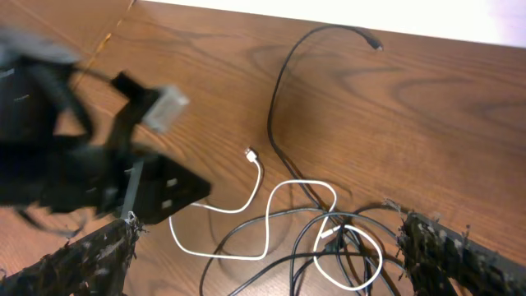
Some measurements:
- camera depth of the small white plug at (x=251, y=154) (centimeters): 46.0
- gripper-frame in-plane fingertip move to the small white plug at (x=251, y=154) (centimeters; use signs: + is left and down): (1.9, 13.3)
